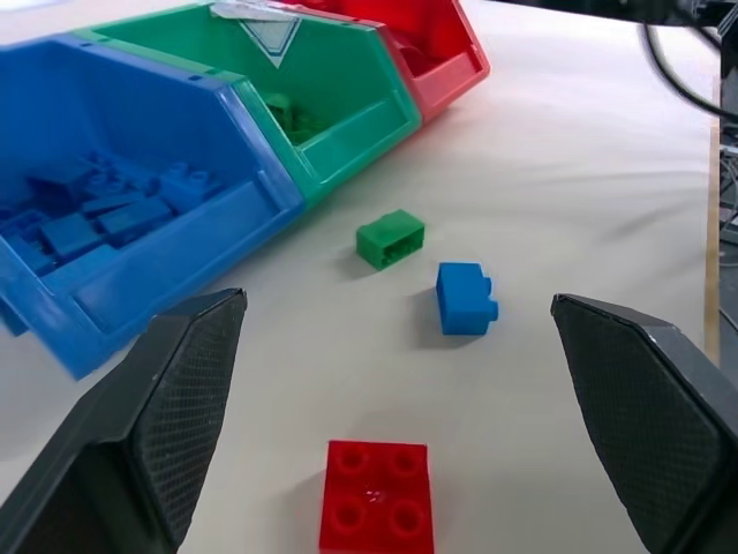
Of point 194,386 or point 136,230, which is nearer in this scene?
point 194,386

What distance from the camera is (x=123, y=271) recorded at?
16.3 cm

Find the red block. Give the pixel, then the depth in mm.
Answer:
[378, 510], 126 mm

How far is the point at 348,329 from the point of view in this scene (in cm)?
20.6

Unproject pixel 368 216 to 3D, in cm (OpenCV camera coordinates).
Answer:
(-0.1, -3.7, 27.0)

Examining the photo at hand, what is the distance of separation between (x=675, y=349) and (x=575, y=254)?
18.9 centimetres

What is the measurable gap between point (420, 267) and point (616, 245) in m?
0.113

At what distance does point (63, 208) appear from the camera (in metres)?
0.243

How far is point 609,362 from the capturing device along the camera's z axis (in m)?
0.081

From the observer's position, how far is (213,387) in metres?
0.081

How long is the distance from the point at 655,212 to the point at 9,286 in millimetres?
327

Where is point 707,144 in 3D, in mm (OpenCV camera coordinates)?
(260, -103, 347)

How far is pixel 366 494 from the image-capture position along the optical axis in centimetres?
12.9

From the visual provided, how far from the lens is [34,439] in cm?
16.2

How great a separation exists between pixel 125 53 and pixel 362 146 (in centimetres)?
13.4

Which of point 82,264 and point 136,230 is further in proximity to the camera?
point 136,230

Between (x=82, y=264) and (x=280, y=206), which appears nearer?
(x=82, y=264)

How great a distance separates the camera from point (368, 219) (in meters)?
0.267
